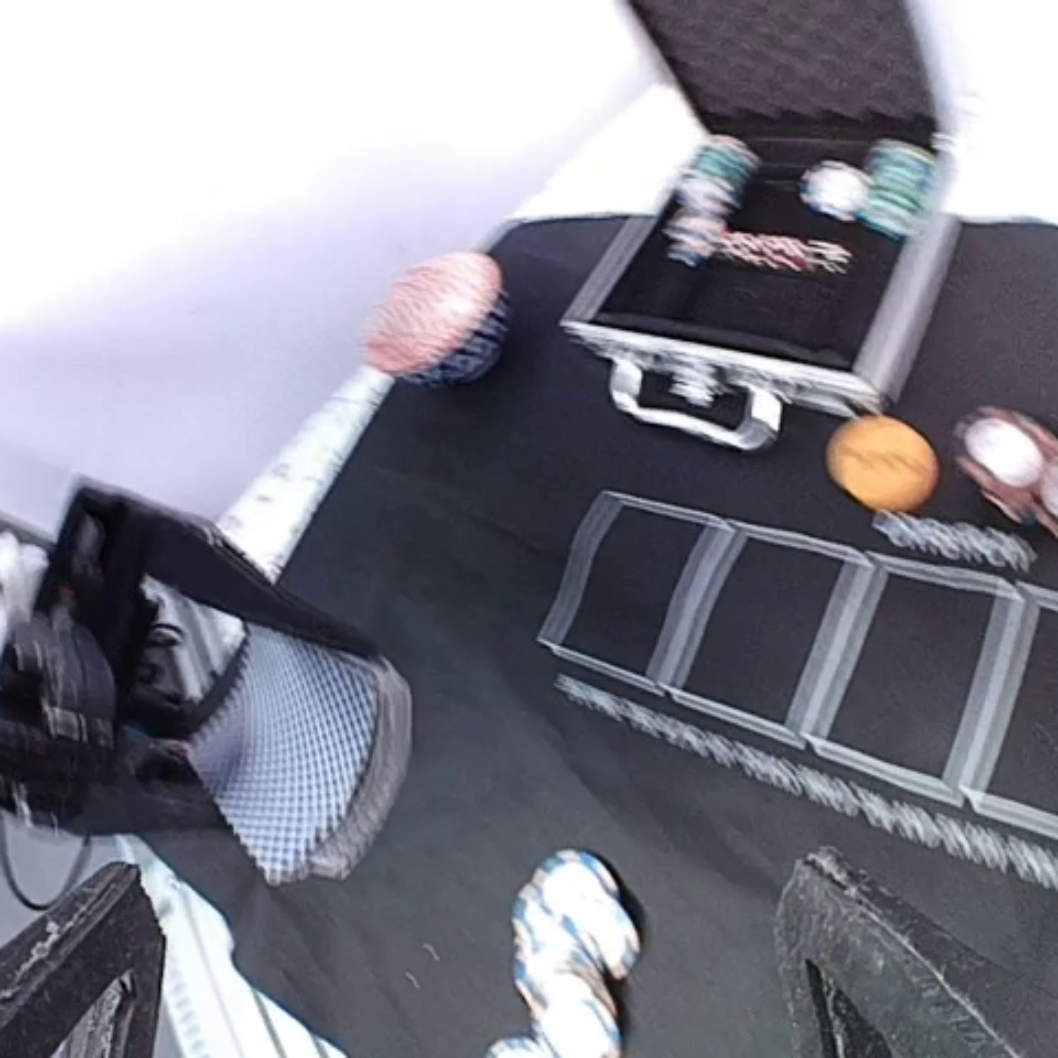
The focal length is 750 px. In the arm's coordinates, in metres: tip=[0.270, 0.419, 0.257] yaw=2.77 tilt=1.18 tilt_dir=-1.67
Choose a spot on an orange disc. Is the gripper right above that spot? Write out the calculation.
Orange disc: at (880, 457)
Spot straight below the gripper: (792, 952)
Error right in the picture ≈ 0.099 m
Error up in the picture ≈ 0.216 m
Picture right, in the arm's axes = (cos(yaw), sin(yaw)) = (cos(2.77), sin(2.77)) = (-0.932, 0.363)
Picture up, in the arm's axes = (-sin(yaw), cos(yaw)) = (-0.363, -0.932)
Move = error right × picture right + error up × picture up = 0.099 × (-0.932, 0.363) + 0.216 × (-0.363, -0.932) = (-0.171, -0.165) m
Goal = tip + move = (0.270, 0.419) + (-0.171, -0.165) = (0.099, 0.254) m
Distance to move = √((-0.171)² + (-0.165)²) = 0.238 m
Lined up (within 0.02 m)? 0.238 ≥ 0.02, so no
